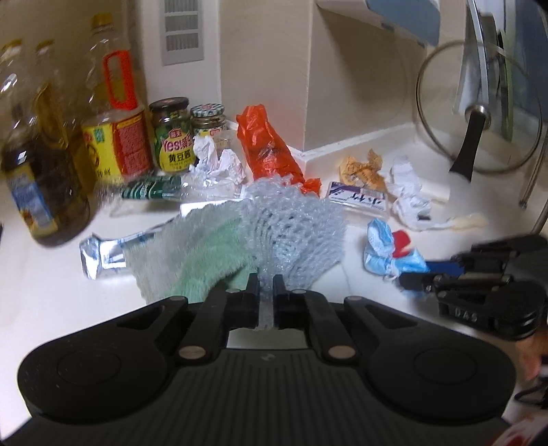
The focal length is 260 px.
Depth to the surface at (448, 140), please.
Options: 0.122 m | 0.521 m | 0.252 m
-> 0.521 m
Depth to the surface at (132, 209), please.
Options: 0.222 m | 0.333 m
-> 0.333 m
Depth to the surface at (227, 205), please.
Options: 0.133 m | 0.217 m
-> 0.217 m
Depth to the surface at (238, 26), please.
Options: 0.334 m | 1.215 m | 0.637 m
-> 0.334 m
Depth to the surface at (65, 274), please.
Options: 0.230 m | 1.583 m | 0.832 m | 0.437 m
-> 0.230 m
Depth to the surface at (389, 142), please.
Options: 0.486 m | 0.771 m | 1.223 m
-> 0.486 m
